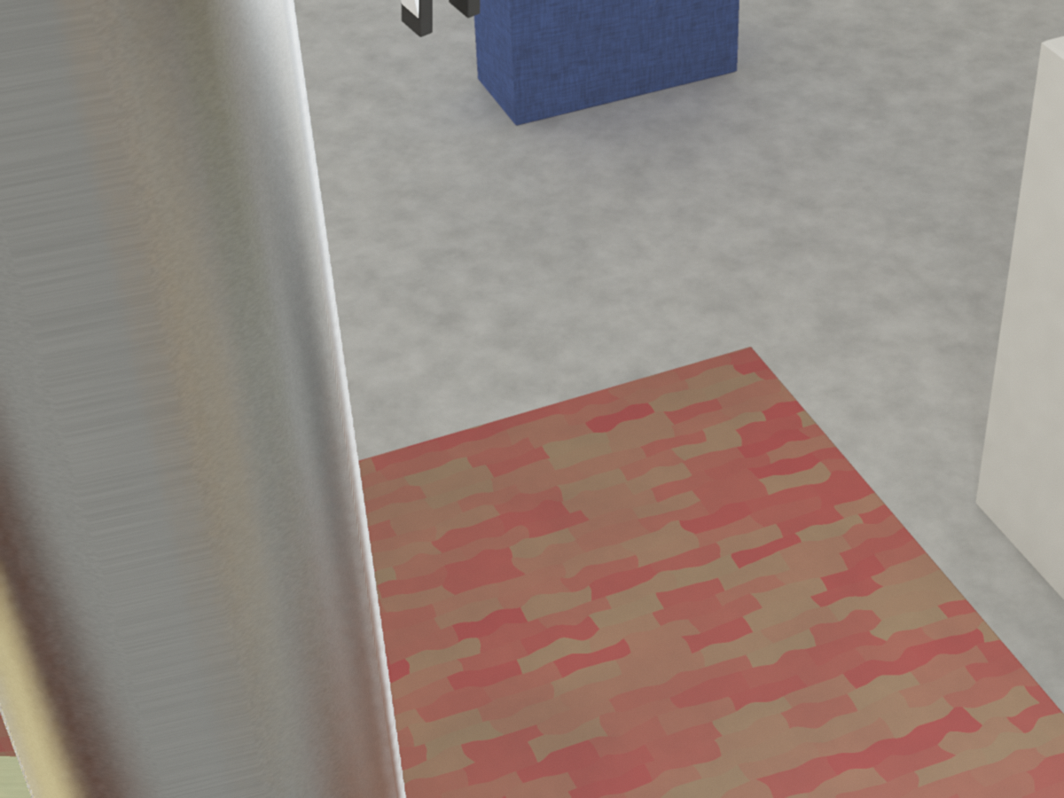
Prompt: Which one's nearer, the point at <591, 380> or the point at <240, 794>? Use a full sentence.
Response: Comparing the point at <591, 380> with the point at <240, 794>, the nearer to the camera is the point at <240, 794>.

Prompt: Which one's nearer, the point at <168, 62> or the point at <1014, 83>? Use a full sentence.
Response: Comparing the point at <168, 62> with the point at <1014, 83>, the nearer to the camera is the point at <168, 62>.

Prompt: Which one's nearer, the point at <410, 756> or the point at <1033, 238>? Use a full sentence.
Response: Comparing the point at <410, 756> with the point at <1033, 238>, the nearer to the camera is the point at <410, 756>.

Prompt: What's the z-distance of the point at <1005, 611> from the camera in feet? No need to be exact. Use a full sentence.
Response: The distance between the lens and the point at <1005, 611> is 8 feet.

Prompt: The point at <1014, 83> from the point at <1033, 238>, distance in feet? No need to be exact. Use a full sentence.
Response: The distance from the point at <1014, 83> to the point at <1033, 238> is 4 feet.

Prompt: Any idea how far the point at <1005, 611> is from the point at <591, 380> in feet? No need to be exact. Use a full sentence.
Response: The point at <1005, 611> and the point at <591, 380> are 2 feet apart.

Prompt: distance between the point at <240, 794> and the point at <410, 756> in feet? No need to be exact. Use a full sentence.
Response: In the real scene, the point at <240, 794> and the point at <410, 756> are separated by 2 feet, point to point.

